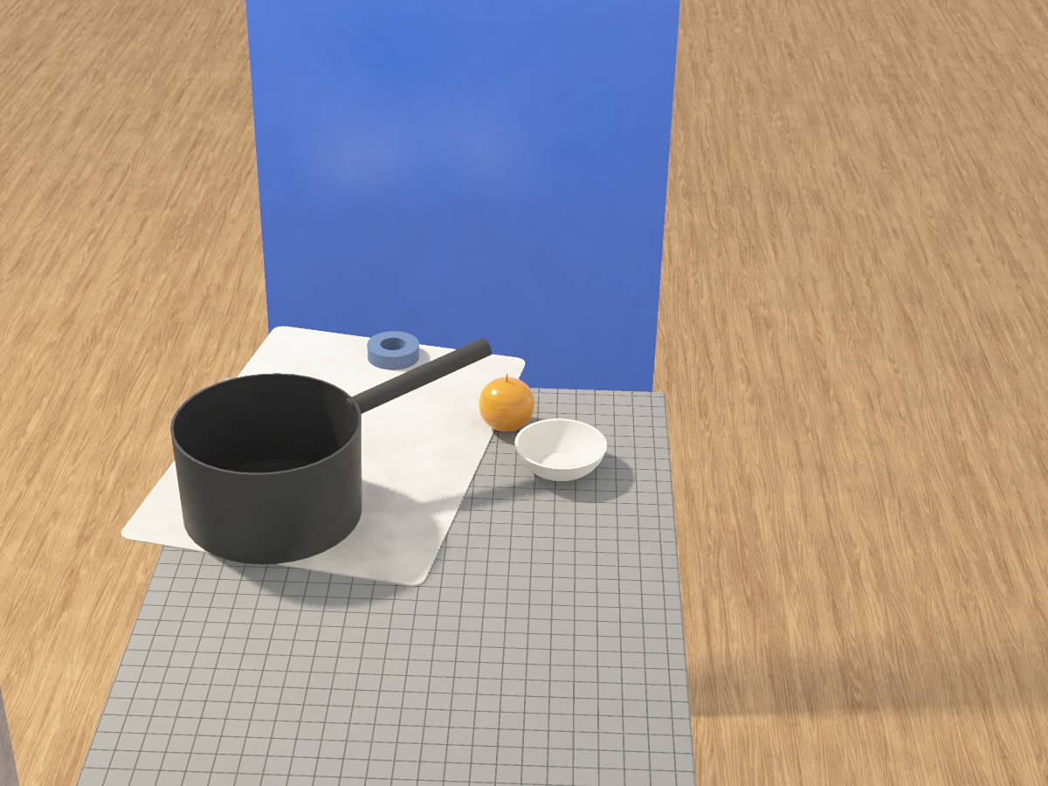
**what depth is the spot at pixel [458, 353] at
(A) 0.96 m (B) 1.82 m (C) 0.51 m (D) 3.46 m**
(B)

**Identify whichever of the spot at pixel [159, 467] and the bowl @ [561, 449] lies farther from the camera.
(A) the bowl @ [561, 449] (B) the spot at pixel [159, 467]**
(B)

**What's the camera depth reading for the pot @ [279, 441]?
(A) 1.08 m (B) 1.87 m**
(B)

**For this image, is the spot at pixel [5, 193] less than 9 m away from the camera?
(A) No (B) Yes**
(B)

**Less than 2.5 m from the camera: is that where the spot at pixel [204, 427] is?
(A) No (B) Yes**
(B)

